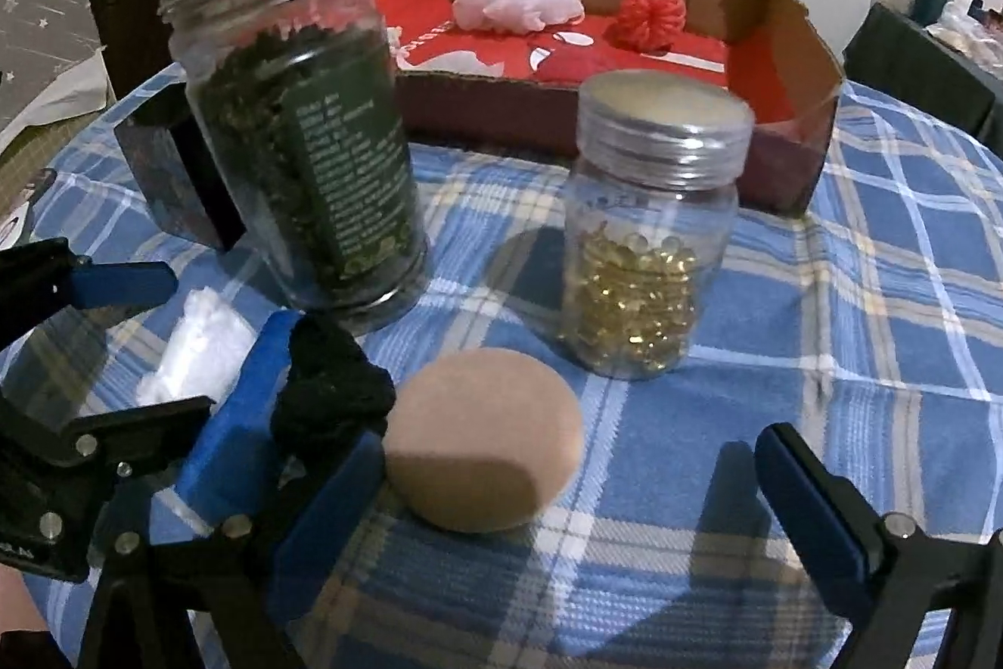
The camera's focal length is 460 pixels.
The blue checked cloth @ (930, 330) is where the tall jar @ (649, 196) has to end up. Which way does it move, left or right?
Options: left | right
Answer:
right
Estimate the width of the tall jar: is it below 0.03 m?
Options: No | Yes
Answer:
No
To reach the tall jar, does the brown cardboard disc need to go left or right, judging by the image?
Options: left | right
Answer:
right
Given the blue checked cloth @ (930, 330), is the brown cardboard disc down or up from it in the picture?
Options: down | up
Answer:
down
Looking at the blue checked cloth @ (930, 330), would the tall jar have to come closer to the camera or go farther from it to end up there?
Options: closer | farther
Answer:
farther
